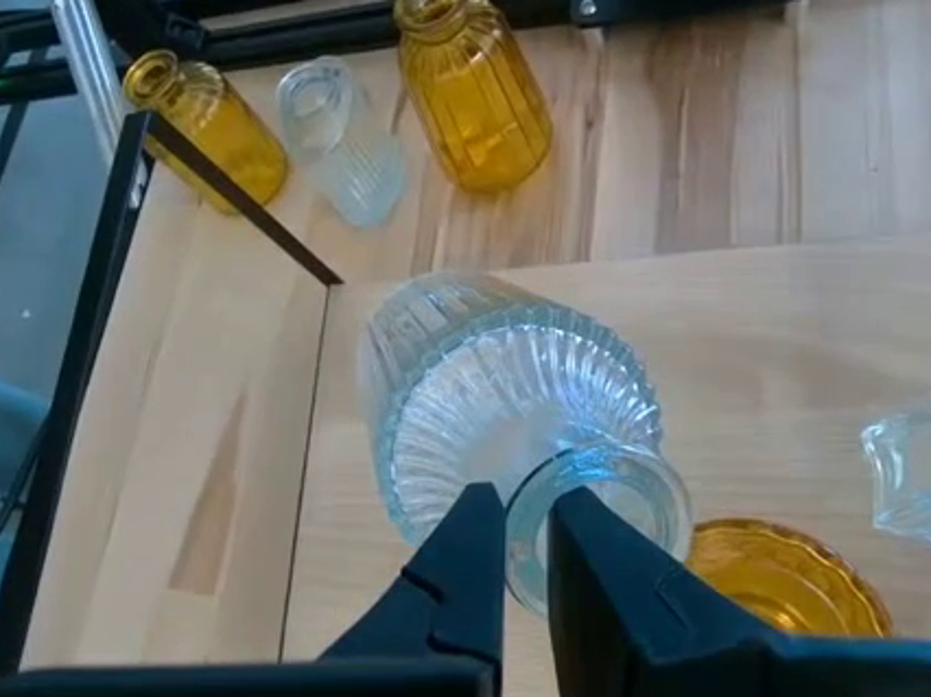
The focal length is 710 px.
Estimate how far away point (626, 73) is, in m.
0.40
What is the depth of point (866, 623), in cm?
17.5
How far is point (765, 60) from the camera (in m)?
0.37
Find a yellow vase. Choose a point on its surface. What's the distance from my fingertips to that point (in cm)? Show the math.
Where the fingertips would meet: at (521, 514), depth ≈ 10.9 cm
Yellow vase: at (475, 95), depth ≈ 34.1 cm
Ahead = object depth − fingertip depth = 34.1 − 10.9 = 23.2 cm
Right of the fingertips ≈ 0.0 cm
Down from the fingertips ≈ -16.2 cm
Straight-line distance = √(ahead² + right² + down²) = √(23.2² + 0.0² + (-16.2)²) = 28.3 cm
